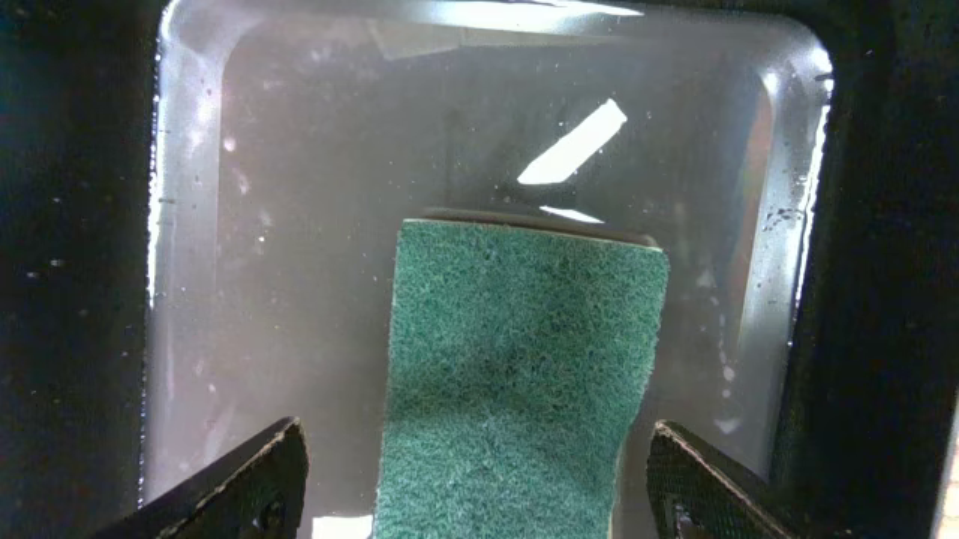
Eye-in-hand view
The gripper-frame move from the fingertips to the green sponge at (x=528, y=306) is 0.011 m to the right, 0.023 m up and 0.015 m forward.
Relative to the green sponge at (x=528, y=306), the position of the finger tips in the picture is lower.
